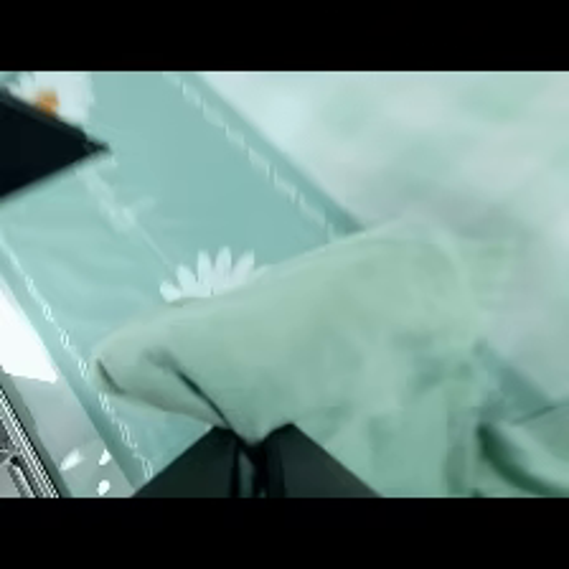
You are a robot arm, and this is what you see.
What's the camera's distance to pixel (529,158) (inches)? That's 15.9 in.
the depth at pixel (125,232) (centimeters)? Estimated at 51.8 cm.
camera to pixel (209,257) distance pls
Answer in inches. Depth: 18.8 in.
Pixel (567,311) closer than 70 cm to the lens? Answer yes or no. yes
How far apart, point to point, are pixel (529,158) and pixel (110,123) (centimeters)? My estimate is 36.8 cm.
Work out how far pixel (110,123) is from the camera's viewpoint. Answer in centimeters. It's roughly 55.8 cm from the lens.
